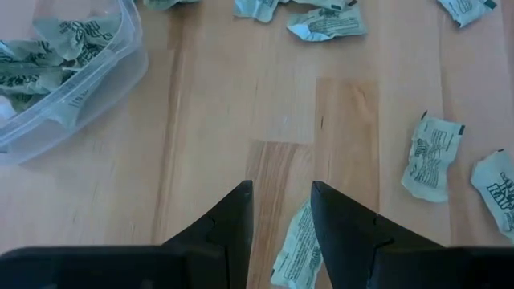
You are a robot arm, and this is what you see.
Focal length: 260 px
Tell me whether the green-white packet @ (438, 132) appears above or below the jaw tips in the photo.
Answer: Above
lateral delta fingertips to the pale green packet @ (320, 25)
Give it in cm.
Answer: Right: 3.2 cm
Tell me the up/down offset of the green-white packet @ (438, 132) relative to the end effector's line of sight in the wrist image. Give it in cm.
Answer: Up: 0.6 cm
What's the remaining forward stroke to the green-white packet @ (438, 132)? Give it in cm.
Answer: 6.6 cm
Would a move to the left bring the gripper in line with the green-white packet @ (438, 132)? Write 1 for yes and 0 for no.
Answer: 0
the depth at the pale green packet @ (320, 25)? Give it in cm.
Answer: 18.1 cm
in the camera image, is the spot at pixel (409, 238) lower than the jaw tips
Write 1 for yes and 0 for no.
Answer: 1
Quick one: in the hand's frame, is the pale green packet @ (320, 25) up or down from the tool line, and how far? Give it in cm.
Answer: Up: 7.4 cm
